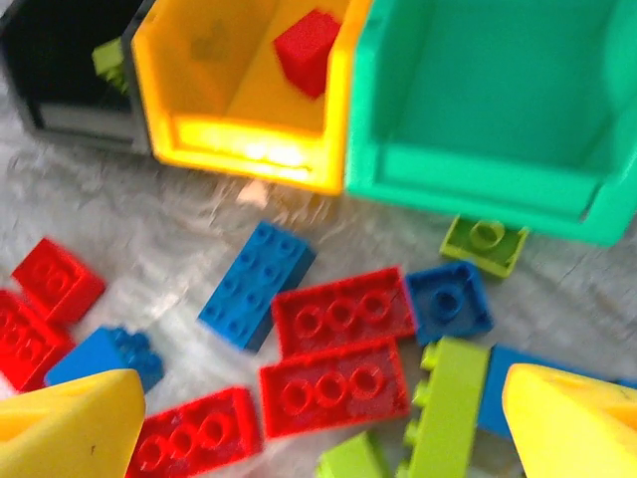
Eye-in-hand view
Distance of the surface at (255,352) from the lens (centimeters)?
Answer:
20.4
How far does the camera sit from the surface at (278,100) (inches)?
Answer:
10.4
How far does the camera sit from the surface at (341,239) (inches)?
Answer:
8.7
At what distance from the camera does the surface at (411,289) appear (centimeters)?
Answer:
17.9
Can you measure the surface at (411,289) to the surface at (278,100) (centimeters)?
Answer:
16.3
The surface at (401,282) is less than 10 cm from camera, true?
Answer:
No.
